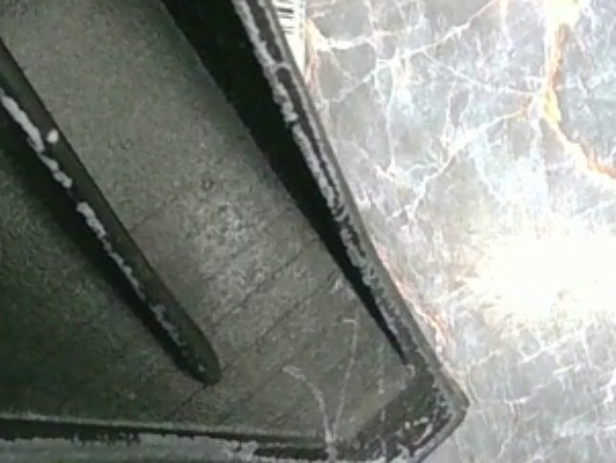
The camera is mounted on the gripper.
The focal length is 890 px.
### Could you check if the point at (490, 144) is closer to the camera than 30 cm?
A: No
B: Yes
B

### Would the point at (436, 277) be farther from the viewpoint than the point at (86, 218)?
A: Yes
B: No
A

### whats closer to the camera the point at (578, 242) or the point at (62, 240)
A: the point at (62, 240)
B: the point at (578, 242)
A

